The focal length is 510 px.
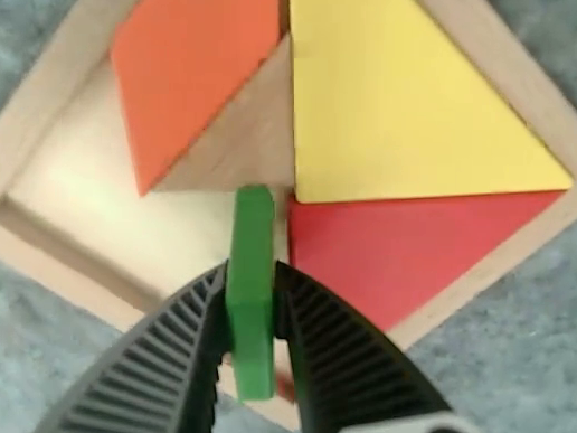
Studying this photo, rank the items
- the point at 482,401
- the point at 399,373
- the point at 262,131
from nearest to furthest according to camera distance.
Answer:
1. the point at 399,373
2. the point at 262,131
3. the point at 482,401

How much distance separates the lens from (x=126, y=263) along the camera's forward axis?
0.438 feet

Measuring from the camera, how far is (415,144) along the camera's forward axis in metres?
0.112

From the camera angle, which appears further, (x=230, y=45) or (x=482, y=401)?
(x=482, y=401)

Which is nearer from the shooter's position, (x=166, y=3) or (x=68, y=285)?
(x=166, y=3)

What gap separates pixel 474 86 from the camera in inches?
4.16

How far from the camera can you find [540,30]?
106 mm

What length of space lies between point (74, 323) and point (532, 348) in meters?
0.134

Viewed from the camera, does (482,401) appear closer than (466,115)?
No

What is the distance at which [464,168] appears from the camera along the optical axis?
11.5 cm

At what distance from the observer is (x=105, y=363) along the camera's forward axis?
0.091 meters

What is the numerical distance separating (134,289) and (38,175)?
3.9cm

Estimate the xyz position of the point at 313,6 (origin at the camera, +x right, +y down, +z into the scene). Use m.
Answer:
(0.005, -0.040, 0.096)

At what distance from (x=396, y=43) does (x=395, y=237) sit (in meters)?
0.045

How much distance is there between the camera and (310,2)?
96mm

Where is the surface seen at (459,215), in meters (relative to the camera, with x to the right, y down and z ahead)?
(0.040, 0.000, 0.120)

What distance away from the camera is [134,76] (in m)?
0.104

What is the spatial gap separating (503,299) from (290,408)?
0.072 metres

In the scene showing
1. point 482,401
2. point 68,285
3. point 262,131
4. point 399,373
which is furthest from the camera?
point 482,401

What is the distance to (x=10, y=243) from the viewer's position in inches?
4.97

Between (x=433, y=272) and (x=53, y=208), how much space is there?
3.77 inches

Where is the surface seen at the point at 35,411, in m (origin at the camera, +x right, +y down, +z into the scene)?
(-0.085, 0.065, 0.171)

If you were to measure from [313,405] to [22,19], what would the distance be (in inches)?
3.75
